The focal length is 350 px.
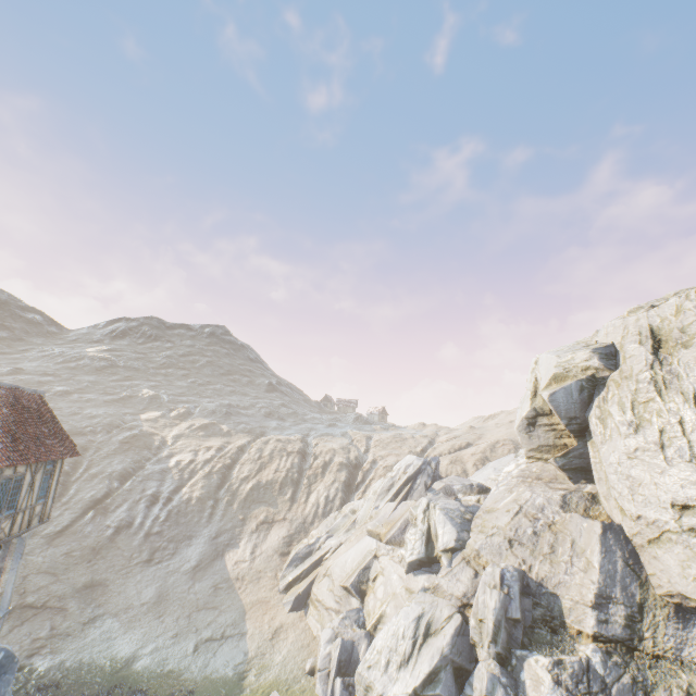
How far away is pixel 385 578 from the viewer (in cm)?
2402

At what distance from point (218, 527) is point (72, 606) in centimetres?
1245

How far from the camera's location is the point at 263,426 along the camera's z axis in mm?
65438

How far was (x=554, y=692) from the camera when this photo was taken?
14.0m

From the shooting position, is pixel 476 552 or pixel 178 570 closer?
pixel 476 552

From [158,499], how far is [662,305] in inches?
1820

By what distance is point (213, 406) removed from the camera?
6931 centimetres

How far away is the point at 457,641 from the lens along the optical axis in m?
17.3

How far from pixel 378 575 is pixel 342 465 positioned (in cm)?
2236

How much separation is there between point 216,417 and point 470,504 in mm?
51571

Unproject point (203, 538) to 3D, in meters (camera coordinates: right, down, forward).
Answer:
(-13.97, 18.51, 33.75)

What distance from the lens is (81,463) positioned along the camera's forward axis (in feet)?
137

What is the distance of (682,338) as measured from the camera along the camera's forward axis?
1714cm

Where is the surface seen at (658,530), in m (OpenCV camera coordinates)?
(13.70, 8.04, 15.36)

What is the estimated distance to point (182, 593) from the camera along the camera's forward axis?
27438mm

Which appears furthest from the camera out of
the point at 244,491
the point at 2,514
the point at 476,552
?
the point at 244,491

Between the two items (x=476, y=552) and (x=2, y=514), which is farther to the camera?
(x=476, y=552)

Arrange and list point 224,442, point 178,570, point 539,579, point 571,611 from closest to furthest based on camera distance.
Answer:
point 571,611
point 539,579
point 178,570
point 224,442

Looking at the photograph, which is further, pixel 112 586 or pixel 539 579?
pixel 112 586

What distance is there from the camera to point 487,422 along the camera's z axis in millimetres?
73562

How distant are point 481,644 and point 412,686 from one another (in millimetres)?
3731

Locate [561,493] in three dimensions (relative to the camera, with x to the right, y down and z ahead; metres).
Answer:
(13.00, 8.83, 21.17)

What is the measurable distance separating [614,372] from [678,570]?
10.3m
